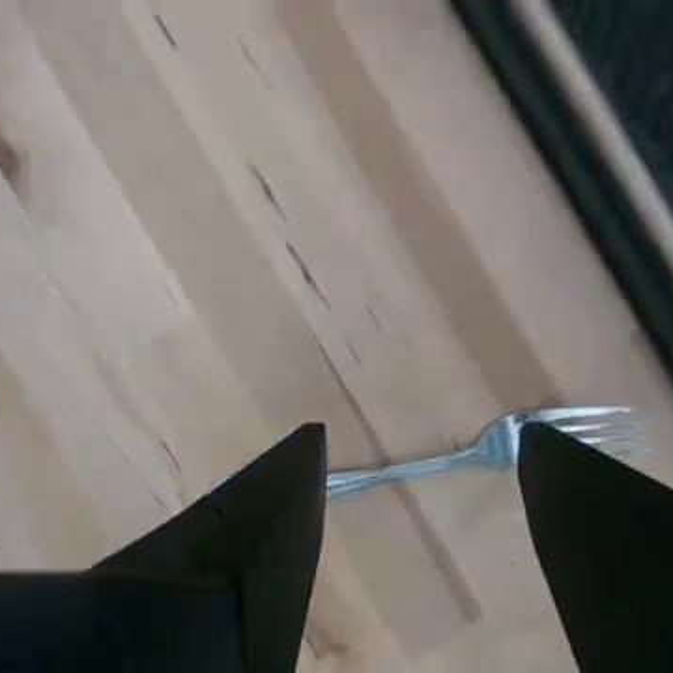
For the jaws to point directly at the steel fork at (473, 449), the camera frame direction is down.
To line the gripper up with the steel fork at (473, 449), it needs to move 42 mm right.
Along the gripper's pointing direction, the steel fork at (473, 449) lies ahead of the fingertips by 160 mm.
